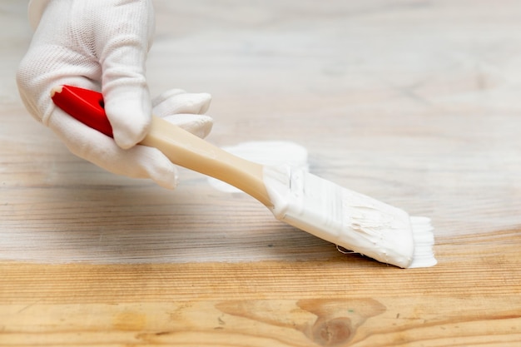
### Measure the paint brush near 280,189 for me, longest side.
~8.6 inches

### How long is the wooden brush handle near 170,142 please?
~4.9 inches

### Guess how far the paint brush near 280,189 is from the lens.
~20.0 inches

